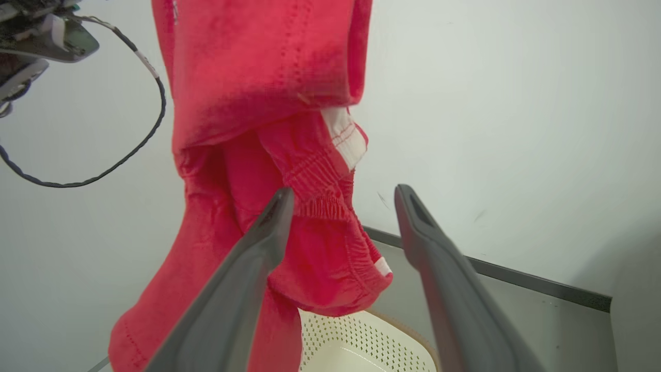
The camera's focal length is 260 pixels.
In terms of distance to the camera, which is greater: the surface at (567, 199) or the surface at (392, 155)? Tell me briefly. That's the surface at (392, 155).
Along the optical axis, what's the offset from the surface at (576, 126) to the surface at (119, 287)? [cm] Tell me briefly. Looks like 18 cm.
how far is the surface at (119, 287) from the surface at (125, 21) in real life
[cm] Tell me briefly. Somewhere around 58 cm.
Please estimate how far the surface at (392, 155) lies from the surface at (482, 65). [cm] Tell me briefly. It comes to 25 cm.
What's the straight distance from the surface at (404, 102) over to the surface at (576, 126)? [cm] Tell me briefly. Around 30 cm, point to point.
